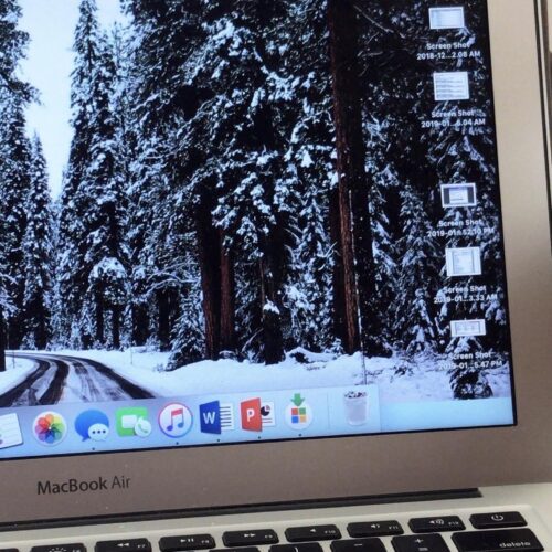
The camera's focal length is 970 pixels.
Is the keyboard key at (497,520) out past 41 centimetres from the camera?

No.

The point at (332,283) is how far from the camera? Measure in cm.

~30.5 centimetres.

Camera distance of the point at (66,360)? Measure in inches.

~11.8 inches.

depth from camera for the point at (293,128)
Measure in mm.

~307 millimetres.

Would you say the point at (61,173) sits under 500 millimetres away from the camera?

Yes.

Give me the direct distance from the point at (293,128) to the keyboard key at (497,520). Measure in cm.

~13.4 centimetres.

